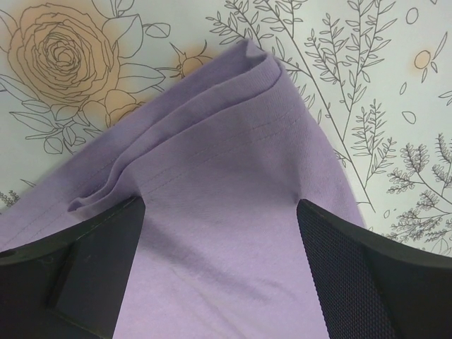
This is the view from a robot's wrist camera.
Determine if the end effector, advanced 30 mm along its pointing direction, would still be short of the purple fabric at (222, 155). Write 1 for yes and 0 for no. 0
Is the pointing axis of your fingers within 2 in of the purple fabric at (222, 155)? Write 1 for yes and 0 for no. 1
